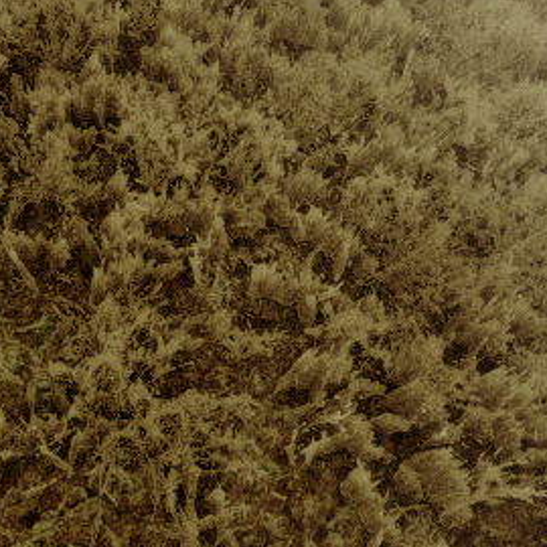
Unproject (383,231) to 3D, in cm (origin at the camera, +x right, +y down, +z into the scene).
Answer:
(70, -28, 403)

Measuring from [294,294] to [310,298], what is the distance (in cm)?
21

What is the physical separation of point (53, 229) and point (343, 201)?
5.58 ft

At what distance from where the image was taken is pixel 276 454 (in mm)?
3363

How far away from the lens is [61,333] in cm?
333

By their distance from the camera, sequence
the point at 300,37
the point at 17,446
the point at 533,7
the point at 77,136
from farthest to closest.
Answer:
the point at 533,7 > the point at 300,37 > the point at 77,136 > the point at 17,446

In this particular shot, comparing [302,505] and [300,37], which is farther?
[300,37]

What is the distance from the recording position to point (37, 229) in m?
3.56

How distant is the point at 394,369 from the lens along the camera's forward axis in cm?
364

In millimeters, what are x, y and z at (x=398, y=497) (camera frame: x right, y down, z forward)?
(647, 1126, 3431)

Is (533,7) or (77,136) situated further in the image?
(533,7)

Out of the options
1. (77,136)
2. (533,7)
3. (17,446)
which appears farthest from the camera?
(533,7)

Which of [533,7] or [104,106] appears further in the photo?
[533,7]

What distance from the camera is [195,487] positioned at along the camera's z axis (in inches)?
117

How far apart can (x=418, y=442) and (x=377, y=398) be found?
12.4 inches

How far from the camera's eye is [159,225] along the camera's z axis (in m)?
3.62

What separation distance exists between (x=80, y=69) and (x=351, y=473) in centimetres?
294

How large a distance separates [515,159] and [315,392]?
89.1 inches

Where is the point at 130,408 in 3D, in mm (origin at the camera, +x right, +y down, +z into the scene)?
(-623, 578, 2978)

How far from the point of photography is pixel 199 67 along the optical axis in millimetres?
4057

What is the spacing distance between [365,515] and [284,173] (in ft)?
6.18

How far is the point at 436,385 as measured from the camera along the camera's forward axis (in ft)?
10.9

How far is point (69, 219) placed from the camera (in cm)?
364
